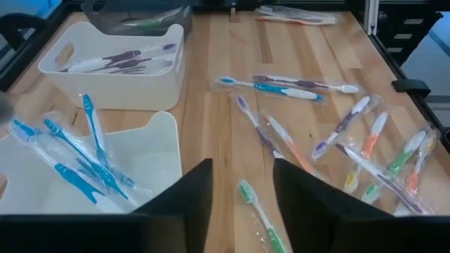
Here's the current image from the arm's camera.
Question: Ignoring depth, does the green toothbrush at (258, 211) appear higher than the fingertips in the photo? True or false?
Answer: False.

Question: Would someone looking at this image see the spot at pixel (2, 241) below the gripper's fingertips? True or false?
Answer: True.

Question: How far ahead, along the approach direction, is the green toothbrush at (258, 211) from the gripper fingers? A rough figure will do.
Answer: 13 centimetres along the approach axis.

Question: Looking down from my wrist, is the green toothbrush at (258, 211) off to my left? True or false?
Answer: false

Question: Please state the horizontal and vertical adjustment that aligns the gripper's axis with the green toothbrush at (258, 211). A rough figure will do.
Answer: It's 3 centimetres right and 13 centimetres down in the gripper's frame.

